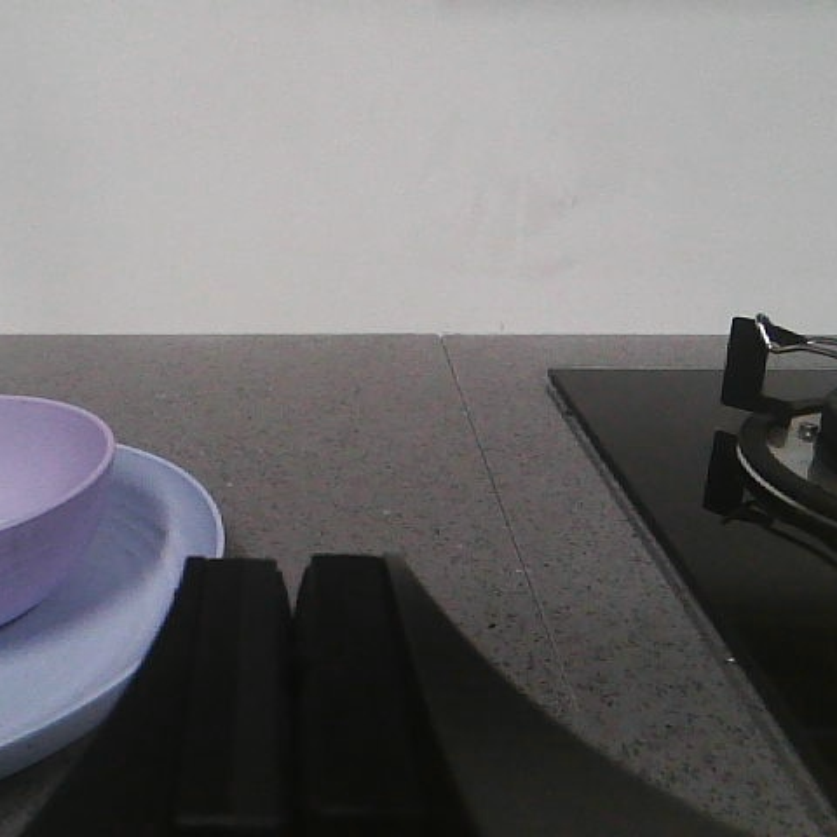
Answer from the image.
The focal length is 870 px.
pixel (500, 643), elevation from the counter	0.0cm
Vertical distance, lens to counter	19.1cm
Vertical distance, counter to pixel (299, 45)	20.6cm
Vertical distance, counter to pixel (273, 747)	13.5cm
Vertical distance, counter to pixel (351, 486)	0.0cm
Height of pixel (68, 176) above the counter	11.8cm
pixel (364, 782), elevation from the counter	13.5cm
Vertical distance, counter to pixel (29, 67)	19.4cm
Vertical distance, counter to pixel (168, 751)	13.5cm
